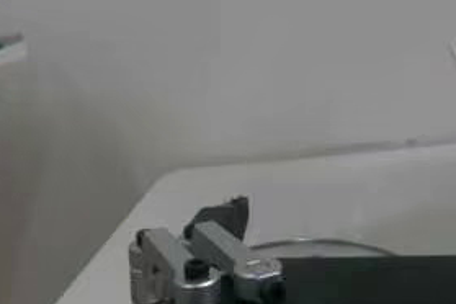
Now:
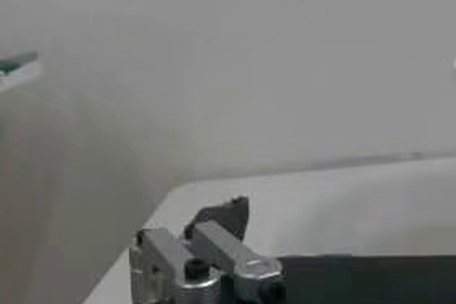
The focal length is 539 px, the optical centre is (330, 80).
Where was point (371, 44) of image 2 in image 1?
[364, 30]
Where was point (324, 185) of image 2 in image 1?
[315, 172]
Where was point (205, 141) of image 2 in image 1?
[194, 127]
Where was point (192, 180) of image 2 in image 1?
[180, 167]
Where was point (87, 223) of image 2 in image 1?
[73, 210]
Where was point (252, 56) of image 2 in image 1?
[243, 40]
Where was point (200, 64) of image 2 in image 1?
[189, 48]
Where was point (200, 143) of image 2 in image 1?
[189, 129]
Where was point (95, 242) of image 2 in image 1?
[81, 230]
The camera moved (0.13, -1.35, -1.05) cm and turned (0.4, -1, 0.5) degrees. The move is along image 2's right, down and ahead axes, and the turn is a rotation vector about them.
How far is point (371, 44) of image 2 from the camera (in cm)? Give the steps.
In image 1: (364, 30)
Lens distortion: small
Corrected for the turn = (364, 30) rotated by (-0.4, 1, -0.5) degrees = (373, 33)
Disparity in y = 33 - 44 = -11 px
Pixels from centre = 33 - 80 = -47 px
Depth = (focal length * move down - pixels from centre * move ahead) / disparity = (539 * (-1.35) - (-47) * (-1.05)) / (-11) = (-727.65 - 49.35) / (-11) = -777 / (-11) = 70.6 cm
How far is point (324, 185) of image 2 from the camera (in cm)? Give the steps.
In image 1: (315, 172)
Lens distortion: small
Corrected for the turn = (315, 172) rotated by (-0.4, 1, -0.5) degrees = (325, 176)
Disparity in y = 176 - 185 = -9 px, too small to triangulate
Depth by eye ≈ 68.3 cm
